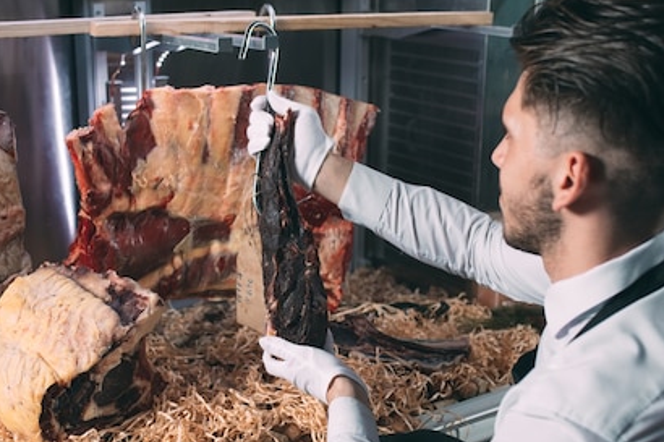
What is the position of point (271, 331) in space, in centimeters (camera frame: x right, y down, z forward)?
(-14, 25, 231)

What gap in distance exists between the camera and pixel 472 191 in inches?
125

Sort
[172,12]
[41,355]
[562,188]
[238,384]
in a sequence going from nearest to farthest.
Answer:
[562,188], [41,355], [238,384], [172,12]

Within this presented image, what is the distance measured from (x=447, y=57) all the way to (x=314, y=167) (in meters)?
0.92

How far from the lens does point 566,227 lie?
1.72 meters

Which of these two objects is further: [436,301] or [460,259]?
[436,301]

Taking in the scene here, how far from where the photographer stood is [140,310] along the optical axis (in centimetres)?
219

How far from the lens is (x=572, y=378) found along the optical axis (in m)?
1.55

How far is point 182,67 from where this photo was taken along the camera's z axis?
3042 millimetres

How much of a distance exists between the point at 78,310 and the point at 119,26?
0.66 meters

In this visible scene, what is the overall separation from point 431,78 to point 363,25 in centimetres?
66

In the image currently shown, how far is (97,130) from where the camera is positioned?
2392 millimetres

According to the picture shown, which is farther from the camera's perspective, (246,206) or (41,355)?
(246,206)

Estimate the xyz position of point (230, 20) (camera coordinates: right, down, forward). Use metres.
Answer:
(-0.24, -0.48, 2.46)

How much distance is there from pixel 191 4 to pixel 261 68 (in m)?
0.31

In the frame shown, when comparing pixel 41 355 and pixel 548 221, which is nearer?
pixel 548 221

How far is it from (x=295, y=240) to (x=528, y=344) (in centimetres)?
95

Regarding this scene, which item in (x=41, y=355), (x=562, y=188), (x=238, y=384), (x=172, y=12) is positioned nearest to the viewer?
(x=562, y=188)

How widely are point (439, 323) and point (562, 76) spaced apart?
160cm

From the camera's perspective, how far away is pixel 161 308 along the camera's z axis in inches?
87.2

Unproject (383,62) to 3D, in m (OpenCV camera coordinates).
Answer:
(0.16, -0.51, 3.35)

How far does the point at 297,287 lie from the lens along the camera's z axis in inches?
91.7

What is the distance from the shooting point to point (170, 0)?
116 inches
